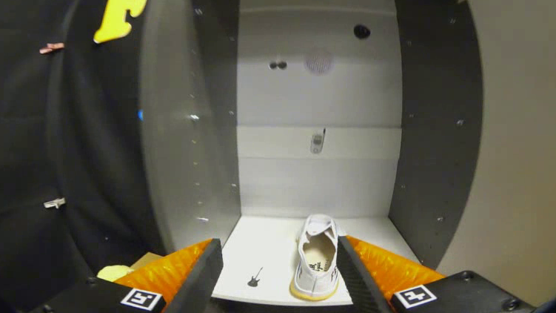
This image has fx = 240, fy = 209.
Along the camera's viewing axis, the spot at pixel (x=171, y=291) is 8 centimetres out.
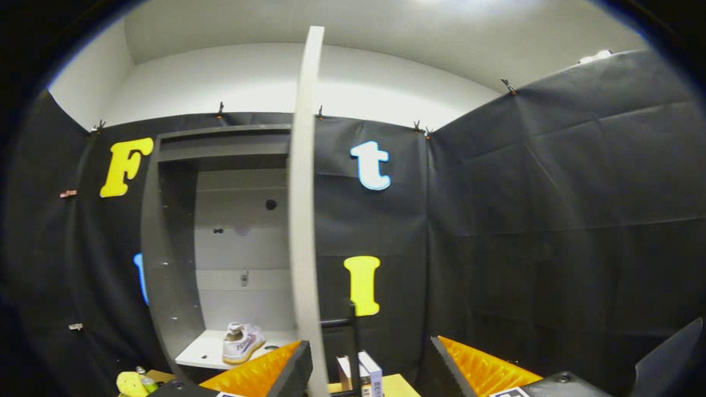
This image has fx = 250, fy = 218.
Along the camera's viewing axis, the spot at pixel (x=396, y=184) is 107 centimetres out.
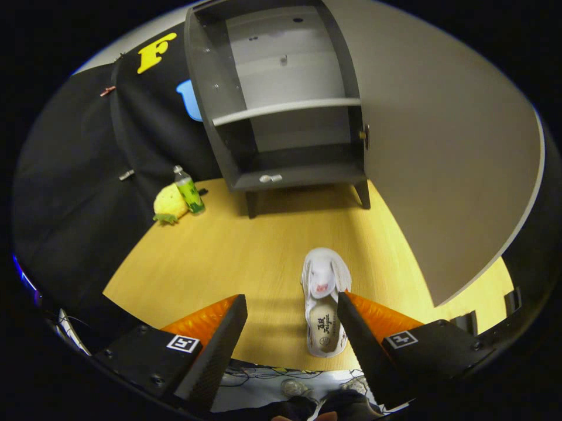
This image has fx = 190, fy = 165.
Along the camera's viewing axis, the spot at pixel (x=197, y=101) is 32 centimetres out.
